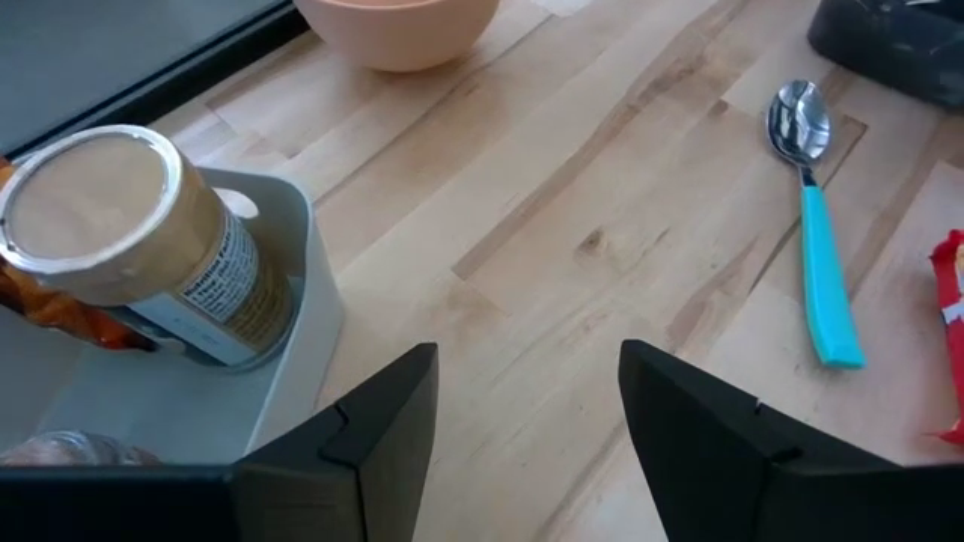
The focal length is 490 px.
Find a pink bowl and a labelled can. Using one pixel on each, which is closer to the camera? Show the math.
Pink bowl: at (396, 35), depth ≈ 28.2 cm
Labelled can: at (125, 234), depth ≈ 14.8 cm
Depths: 14.8 < 28.2
Closer to the camera: labelled can
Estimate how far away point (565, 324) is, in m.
0.254
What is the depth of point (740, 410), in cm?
7.2
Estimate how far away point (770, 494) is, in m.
0.058
